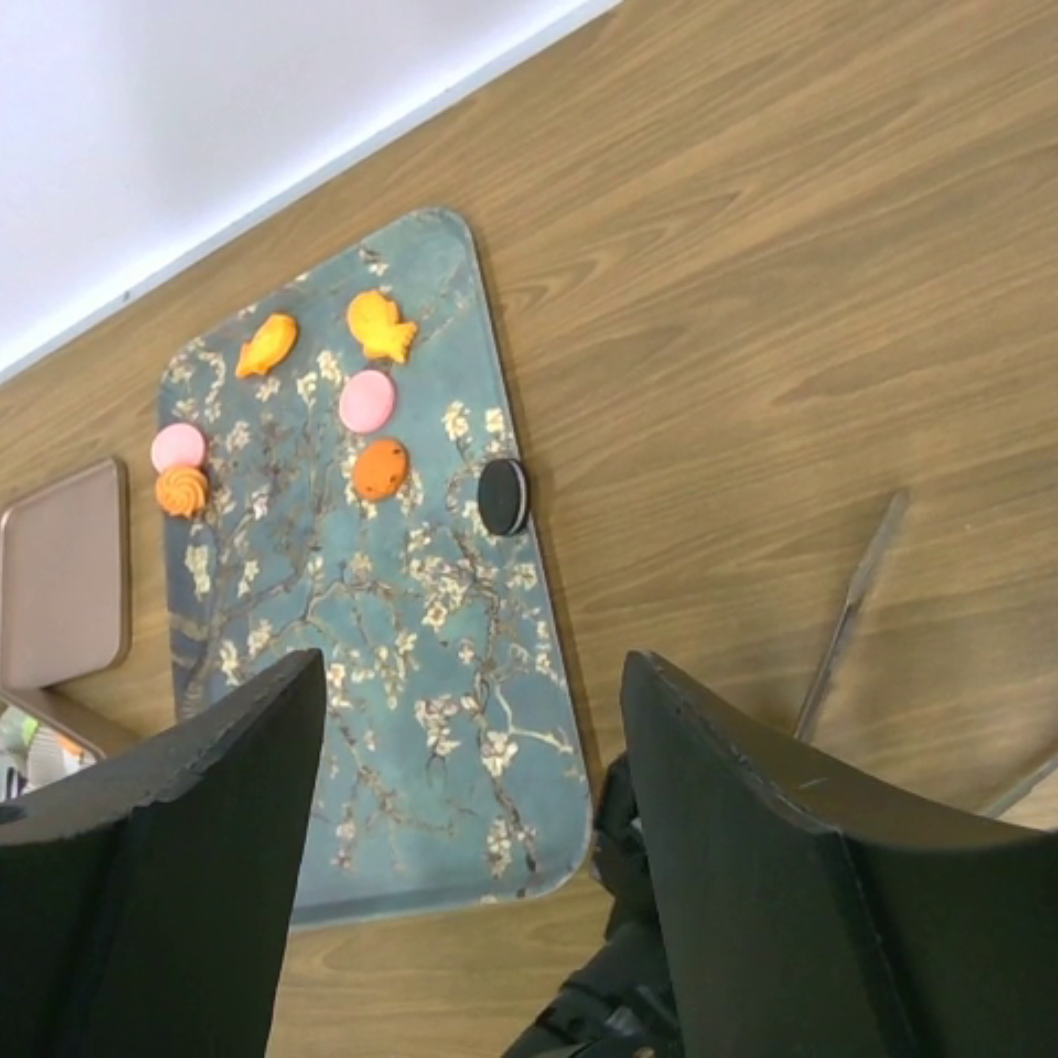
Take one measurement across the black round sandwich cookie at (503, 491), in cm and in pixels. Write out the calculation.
Physical span ≈ 4.3 cm
Edges: (503, 459), (503, 534)
Span in the image = 534 - 459 = 75 px
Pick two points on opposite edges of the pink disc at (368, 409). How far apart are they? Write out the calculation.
Physical span ≈ 4.2 cm
Edges: (368, 371), (368, 430)
Span in the image = 430 - 371 = 59 px
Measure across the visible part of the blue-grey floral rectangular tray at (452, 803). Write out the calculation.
Physical span ≈ 45.4 cm
Edges: (286, 287), (418, 912)
Span in the image = √((418 - 286)² + (912 - 287)²) = 639 px
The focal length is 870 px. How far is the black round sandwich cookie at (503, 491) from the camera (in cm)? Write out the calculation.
Depth = focal length × physical span / span in the image = 870 × 4.3 / 75 = 49.9 cm
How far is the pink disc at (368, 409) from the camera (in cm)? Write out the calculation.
Depth = focal length × physical span / span in the image = 870 × 4.2 / 59 = 61.9 cm
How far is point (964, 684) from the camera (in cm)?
39.3
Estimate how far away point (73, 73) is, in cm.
57.7
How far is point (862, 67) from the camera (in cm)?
46.9
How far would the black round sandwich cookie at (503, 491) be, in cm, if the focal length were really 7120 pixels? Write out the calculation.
Depth = focal length × physical span / span in the image = 7120 × 4.3 / 75 = 408.2 cm
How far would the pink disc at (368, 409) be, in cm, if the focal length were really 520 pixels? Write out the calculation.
Depth = focal length × physical span / span in the image = 520 × 4.2 / 59 = 37.0 cm
